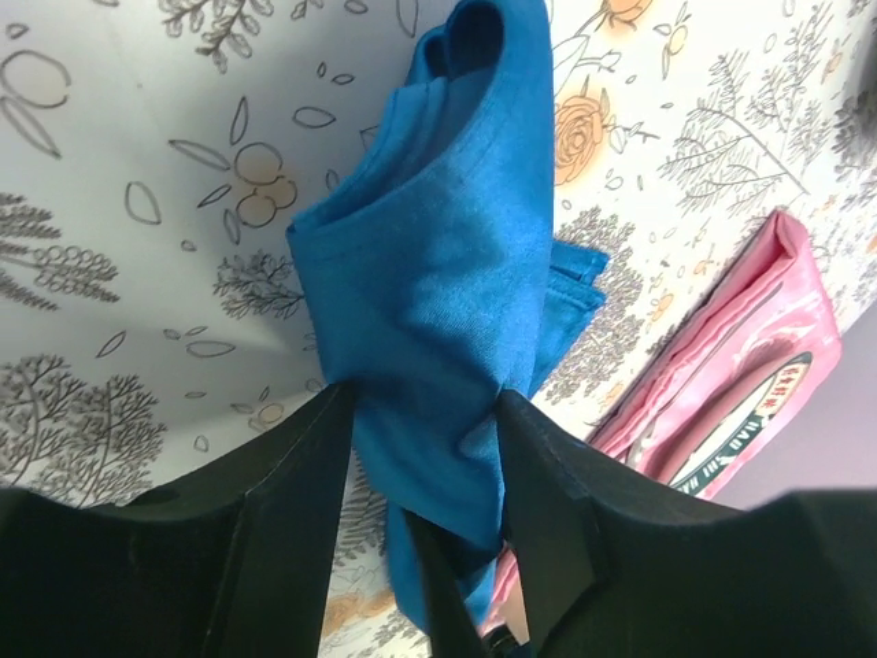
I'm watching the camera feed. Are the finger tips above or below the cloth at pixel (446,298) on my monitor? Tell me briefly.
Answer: In the picture, the finger tips are below the cloth at pixel (446,298).
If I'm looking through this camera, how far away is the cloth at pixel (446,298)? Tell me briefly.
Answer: The depth is 125 mm.
